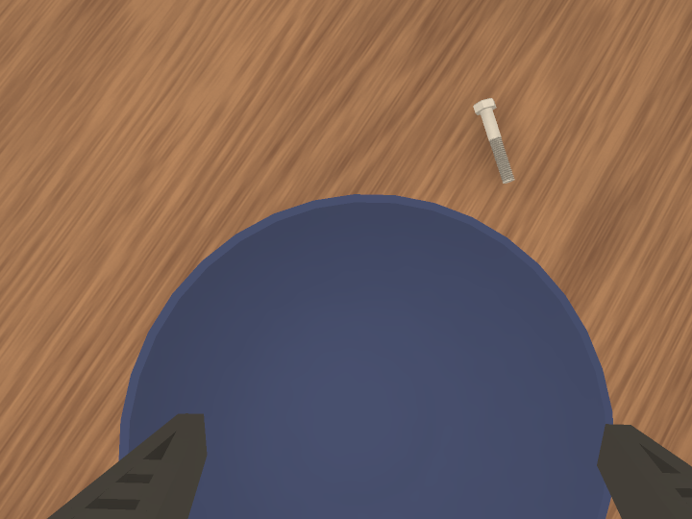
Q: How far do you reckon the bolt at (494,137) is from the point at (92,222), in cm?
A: The distance is about 18.5 cm.
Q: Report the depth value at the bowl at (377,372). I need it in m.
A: About 0.264 m.
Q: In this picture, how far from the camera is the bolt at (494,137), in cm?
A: The depth is 28.1 cm.
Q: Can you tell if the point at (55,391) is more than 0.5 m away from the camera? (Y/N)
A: N.
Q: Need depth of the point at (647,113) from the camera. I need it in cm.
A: Roughly 29.9 cm.
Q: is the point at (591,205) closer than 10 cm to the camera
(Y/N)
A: N.
